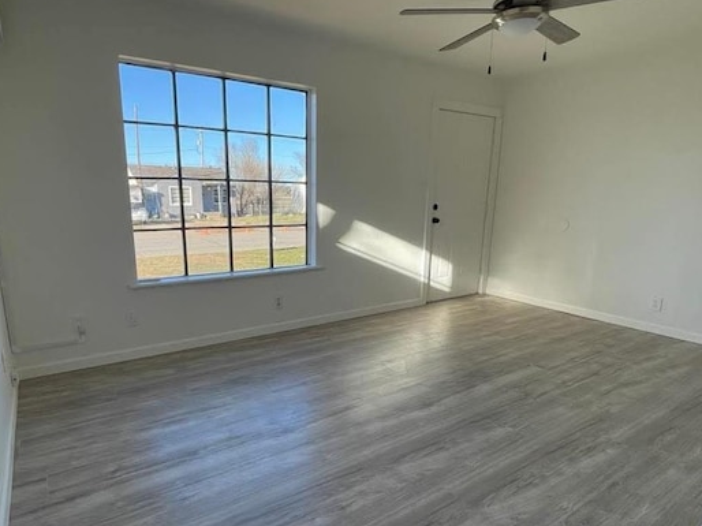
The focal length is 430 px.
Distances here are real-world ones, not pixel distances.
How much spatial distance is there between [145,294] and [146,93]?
1.47 m

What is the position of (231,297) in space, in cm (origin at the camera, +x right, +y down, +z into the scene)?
(-102, 30, 361)

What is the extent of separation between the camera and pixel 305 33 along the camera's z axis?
3.69 m

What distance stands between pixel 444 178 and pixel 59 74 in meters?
3.69

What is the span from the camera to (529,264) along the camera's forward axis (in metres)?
5.21

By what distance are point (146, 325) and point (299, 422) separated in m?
1.59

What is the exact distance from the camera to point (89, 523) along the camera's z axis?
1.58 meters

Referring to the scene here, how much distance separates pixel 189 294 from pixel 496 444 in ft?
8.05

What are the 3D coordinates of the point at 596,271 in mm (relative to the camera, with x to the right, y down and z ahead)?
(2532, 97, 4600)

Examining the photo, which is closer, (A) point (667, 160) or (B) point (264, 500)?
(B) point (264, 500)

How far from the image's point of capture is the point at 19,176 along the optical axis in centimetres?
266

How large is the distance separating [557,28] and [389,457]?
2570 millimetres

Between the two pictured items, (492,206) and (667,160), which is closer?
(667,160)

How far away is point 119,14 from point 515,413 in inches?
142

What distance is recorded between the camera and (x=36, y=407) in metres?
2.41

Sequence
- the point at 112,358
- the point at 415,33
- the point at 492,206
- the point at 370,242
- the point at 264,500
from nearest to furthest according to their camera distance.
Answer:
the point at 264,500, the point at 112,358, the point at 415,33, the point at 370,242, the point at 492,206

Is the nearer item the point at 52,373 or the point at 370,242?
the point at 52,373

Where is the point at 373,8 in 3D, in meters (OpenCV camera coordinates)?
(0.15, -1.81, 3.21)

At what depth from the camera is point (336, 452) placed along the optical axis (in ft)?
6.90

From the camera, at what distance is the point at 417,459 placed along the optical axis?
2080mm

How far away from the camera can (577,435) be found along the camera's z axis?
2.37 m

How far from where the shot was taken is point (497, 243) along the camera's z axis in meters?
5.50

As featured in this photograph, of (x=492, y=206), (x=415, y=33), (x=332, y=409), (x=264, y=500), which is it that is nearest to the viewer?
(x=264, y=500)
